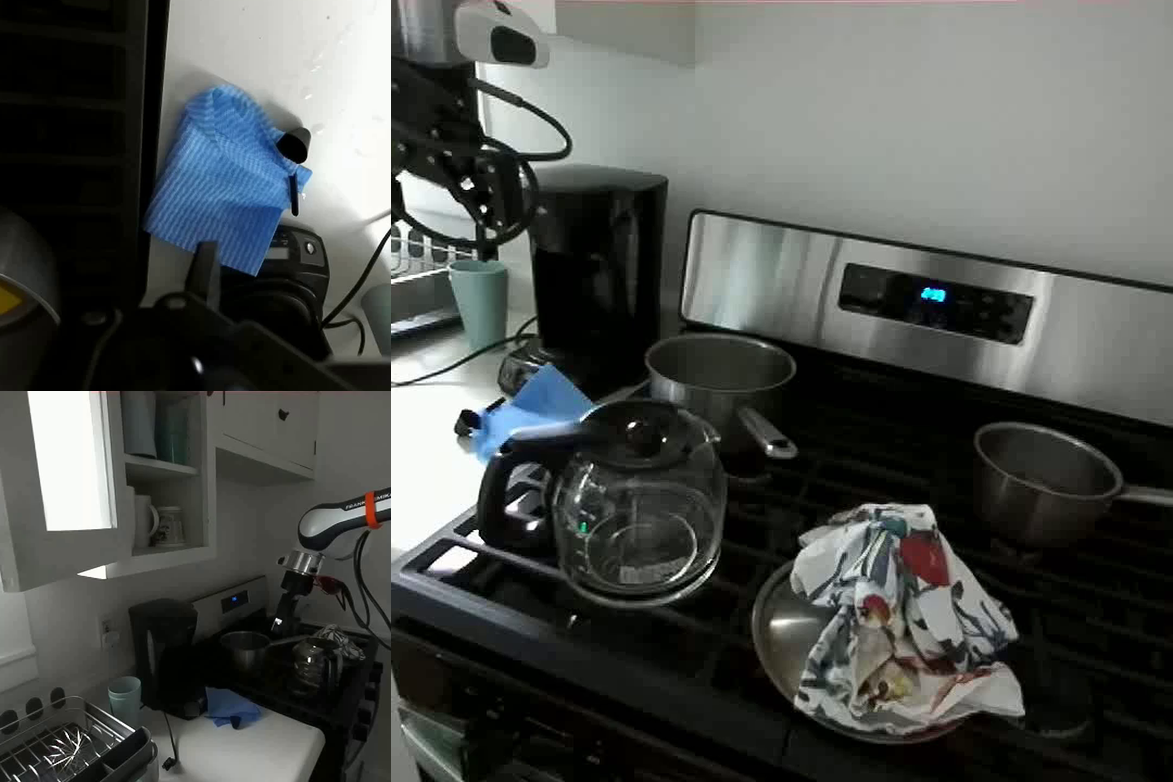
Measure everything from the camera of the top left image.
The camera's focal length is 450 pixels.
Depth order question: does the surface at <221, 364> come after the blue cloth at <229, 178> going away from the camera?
no
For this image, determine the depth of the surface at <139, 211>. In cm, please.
43.0 centimeters
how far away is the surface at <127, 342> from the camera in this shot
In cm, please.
11.2 centimeters
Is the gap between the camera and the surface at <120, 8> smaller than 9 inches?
no
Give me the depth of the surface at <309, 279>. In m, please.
0.482 meters
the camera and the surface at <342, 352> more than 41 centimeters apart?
yes
